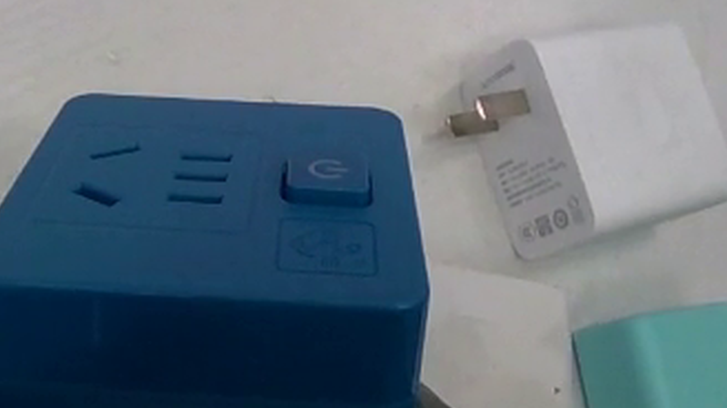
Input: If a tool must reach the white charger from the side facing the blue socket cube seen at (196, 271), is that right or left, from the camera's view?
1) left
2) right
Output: 1
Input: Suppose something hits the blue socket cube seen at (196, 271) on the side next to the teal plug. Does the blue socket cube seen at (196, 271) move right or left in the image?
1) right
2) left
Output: 2
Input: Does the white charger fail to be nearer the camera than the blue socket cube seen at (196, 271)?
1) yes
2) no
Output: 1
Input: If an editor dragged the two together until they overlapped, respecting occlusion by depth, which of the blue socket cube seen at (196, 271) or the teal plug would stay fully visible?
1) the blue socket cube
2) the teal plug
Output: 1
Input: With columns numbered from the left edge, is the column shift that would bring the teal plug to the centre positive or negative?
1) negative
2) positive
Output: 1
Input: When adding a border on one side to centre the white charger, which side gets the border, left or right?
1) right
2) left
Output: 1
